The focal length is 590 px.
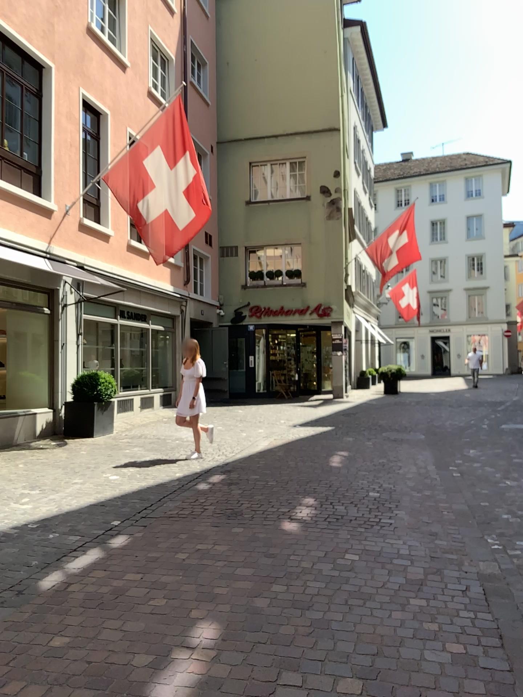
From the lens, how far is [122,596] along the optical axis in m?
3.39

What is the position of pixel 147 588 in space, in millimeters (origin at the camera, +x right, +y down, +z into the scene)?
(-691, 1446, 3506)

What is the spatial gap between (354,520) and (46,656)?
258 centimetres

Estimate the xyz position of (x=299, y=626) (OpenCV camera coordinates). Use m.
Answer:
(0.19, 1.42, 2.97)

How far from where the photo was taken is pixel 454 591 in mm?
3473

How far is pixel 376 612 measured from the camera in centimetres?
316

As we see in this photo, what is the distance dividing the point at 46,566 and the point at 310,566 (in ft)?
5.81

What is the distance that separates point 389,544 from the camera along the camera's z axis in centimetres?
414

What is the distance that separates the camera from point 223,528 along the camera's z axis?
460 centimetres

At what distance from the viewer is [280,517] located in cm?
477

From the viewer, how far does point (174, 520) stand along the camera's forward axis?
4.88m

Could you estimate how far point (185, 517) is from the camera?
4.93m

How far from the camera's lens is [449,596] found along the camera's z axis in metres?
3.39

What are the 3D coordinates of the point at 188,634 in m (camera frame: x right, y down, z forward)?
(-0.37, 1.41, 2.88)
